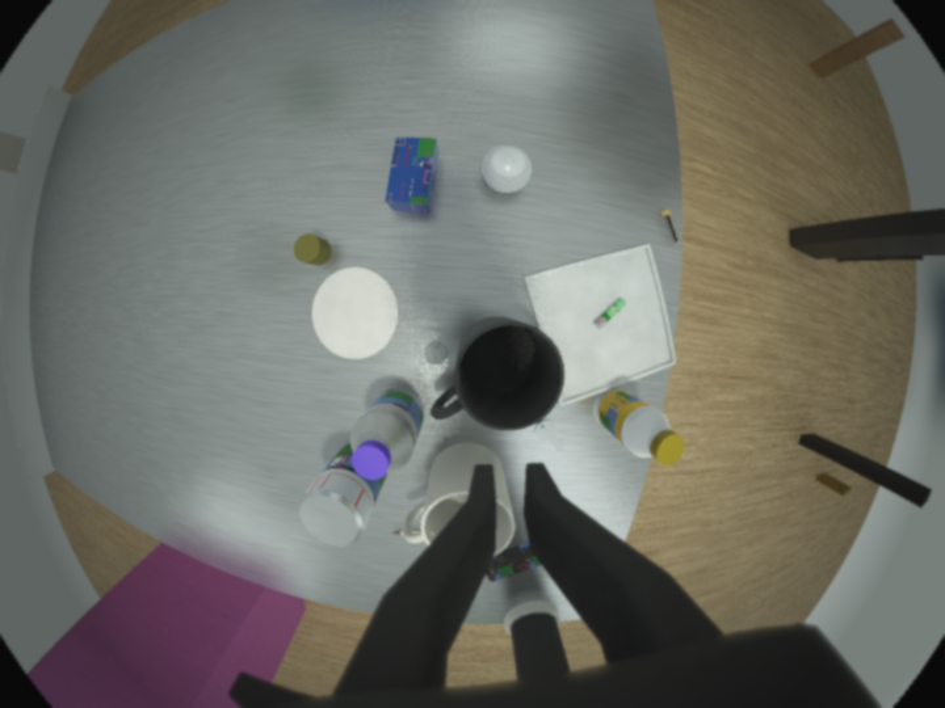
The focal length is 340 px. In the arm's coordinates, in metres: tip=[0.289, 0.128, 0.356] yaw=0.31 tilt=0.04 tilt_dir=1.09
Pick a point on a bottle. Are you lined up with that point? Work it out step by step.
Bottle: at (386, 433)
Where the gripper would land: (478, 361)
Offset right in the image: about -0.081 m
Offset up in the image: about -0.043 m
Image right, in the arm's axes = (cos(yaw), sin(yaw)) = (cos(0.31), sin(0.31)) = (0.952, 0.305)
Image up, in the arm's axes = (-sin(yaw), cos(yaw)) = (-0.305, 0.952)
Move = offset right * image right + offset up * image up = -0.081 * (0.952, 0.305) + (-0.043) * (-0.305, 0.952) = (-0.064, -0.066) m
New position = tip + move = (0.289, 0.128) + (-0.064, -0.066) = (0.225, 0.062) m
Length of the move = sqrt((-0.064)^2 + (-0.066)^2) = 0.092 m
Lined up (within 0.02 m)? 0.092 >= 0.02, so no
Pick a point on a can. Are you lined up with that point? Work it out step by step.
Can: at (339, 501)
Where the gripper would land: (478, 361)
Offset right in the image: about -0.128 m
Offset up in the image: about -0.104 m
Image right, in the arm's axes = (cos(yaw), sin(yaw)) = (cos(0.31), sin(0.31)) = (0.952, 0.305)
Image up, in the arm's axes = (-sin(yaw), cos(yaw)) = (-0.305, 0.952)
Move = offset right * image right + offset up * image up = -0.128 * (0.952, 0.305) + (-0.104) * (-0.305, 0.952) = (-0.090, -0.138) m
New position = tip + move = (0.289, 0.128) + (-0.090, -0.138) = (0.199, -0.010) m
Length of the move = sqrt((-0.090)^2 + (-0.138)^2) = 0.165 m
Lined up (within 0.02 m)? 0.165 >= 0.02, so no
